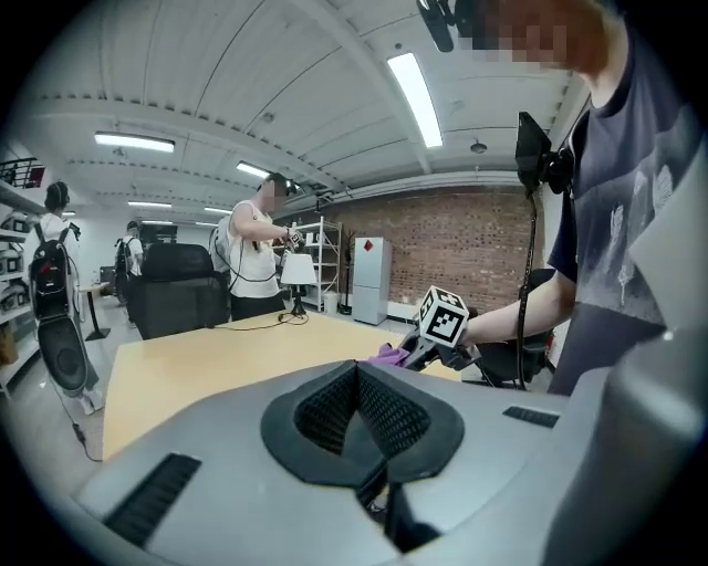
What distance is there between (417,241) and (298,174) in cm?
261.1

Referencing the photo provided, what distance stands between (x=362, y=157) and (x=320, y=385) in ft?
10.434

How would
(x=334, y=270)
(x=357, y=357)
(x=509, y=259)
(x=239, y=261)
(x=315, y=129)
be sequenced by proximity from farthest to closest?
(x=334, y=270)
(x=509, y=259)
(x=315, y=129)
(x=239, y=261)
(x=357, y=357)

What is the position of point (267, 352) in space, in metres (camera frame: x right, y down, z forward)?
(-0.315, 0.253, 0.535)

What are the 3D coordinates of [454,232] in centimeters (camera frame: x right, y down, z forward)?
(166.7, -83.0, 252.0)

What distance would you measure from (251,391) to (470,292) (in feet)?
10.044

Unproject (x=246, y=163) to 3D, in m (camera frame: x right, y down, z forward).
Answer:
(-1.633, -1.790, 1.938)

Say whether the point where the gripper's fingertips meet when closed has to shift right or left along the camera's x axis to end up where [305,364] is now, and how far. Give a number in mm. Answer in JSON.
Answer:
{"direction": "left", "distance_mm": 164}

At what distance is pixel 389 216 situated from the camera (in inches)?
121.24

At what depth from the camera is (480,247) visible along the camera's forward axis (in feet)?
7.599

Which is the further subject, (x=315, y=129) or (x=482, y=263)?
(x=482, y=263)

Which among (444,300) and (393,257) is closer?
(444,300)

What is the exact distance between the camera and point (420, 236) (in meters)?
2.803

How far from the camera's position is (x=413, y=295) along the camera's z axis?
2.914 metres

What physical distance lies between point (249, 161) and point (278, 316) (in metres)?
2.969

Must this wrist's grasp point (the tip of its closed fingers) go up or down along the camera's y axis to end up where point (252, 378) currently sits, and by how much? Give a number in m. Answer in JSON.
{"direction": "down", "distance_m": 0.217}

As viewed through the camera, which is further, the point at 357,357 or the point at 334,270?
the point at 334,270

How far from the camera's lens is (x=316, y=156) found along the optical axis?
2428 mm

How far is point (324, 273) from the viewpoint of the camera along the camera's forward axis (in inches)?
152.70

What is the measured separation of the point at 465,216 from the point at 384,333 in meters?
2.719

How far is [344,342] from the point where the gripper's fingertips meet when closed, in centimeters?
59.8

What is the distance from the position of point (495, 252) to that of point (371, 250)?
204.5 centimetres

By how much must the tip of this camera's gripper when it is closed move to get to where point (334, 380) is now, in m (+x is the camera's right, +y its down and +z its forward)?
(-0.019, 0.002, -0.026)

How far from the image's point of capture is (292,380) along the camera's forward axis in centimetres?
8.0

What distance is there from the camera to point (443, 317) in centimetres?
24.8

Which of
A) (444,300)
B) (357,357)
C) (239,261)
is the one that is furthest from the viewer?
(239,261)

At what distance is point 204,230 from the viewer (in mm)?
4096
